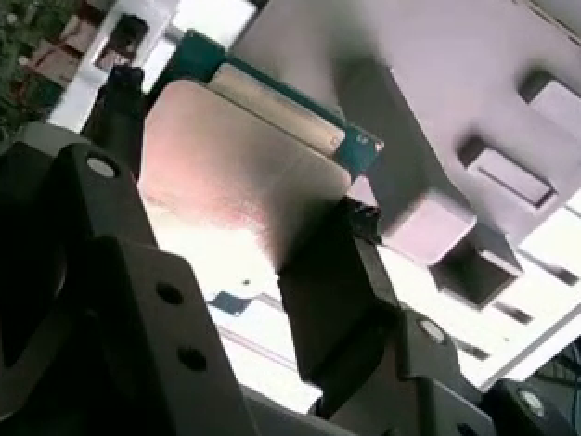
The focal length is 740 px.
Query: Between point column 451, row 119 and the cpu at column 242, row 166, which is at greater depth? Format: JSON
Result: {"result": "point column 451, row 119"}
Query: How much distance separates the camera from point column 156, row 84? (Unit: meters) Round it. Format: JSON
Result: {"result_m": 0.13}
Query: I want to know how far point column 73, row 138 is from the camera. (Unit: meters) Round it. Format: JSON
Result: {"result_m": 0.12}
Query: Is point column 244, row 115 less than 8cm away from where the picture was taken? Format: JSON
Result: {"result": false}
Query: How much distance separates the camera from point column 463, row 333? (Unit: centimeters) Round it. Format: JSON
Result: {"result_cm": 53}
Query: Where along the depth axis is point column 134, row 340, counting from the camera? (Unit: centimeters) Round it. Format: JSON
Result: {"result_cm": 8}
